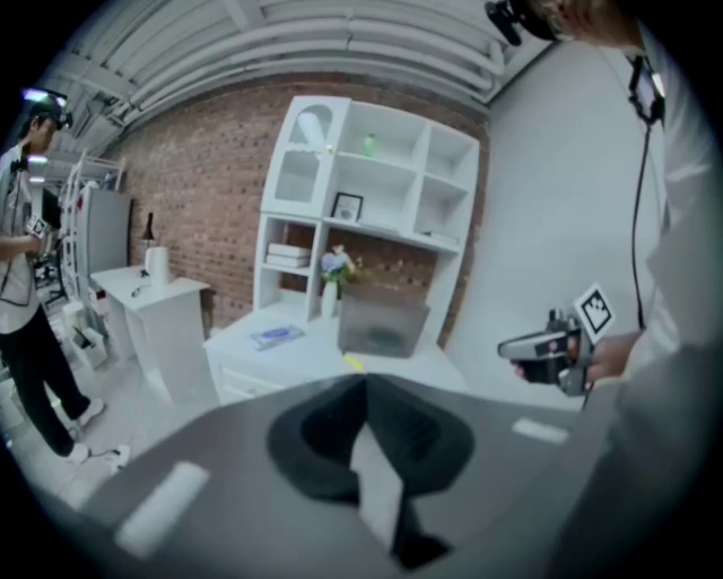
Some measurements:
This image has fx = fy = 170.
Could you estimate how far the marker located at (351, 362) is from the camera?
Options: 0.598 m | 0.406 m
0.598 m

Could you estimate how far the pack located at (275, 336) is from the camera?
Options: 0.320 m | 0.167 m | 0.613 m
0.613 m

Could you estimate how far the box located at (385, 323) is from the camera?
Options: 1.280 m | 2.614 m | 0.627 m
0.627 m

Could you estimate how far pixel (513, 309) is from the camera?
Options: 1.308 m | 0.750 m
0.750 m

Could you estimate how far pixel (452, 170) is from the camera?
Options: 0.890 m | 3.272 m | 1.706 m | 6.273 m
0.890 m

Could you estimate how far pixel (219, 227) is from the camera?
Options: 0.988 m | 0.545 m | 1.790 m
0.988 m

